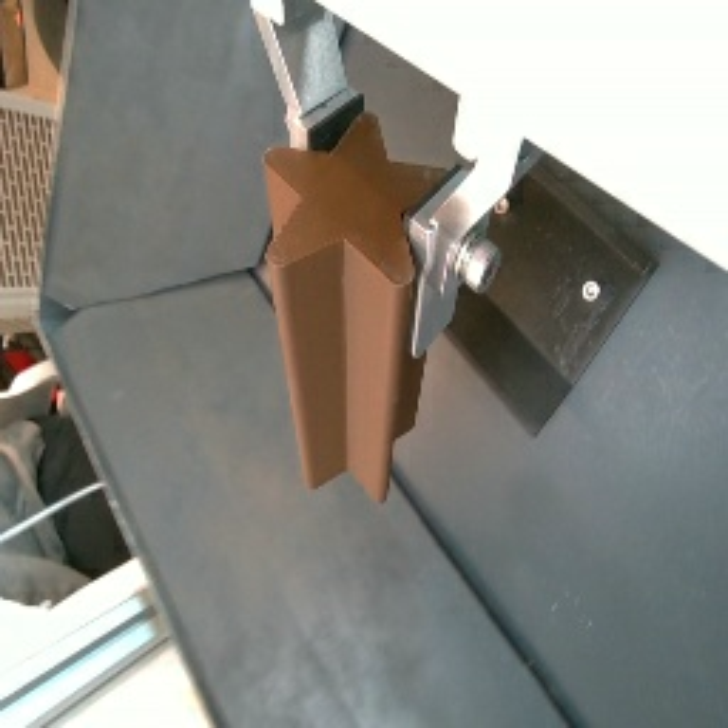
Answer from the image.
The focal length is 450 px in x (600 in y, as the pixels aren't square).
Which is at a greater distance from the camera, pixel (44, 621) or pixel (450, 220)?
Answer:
pixel (44, 621)
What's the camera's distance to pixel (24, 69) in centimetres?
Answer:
196.7 cm
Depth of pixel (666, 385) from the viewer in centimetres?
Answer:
27.8 cm
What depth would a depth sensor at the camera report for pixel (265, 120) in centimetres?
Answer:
41.3 cm
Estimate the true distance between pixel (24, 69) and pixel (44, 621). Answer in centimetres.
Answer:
229.5 cm
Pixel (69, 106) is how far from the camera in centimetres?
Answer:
40.5 cm
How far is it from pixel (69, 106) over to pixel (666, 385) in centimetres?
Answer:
51.4 cm
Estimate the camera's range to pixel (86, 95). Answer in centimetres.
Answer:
40.1 cm
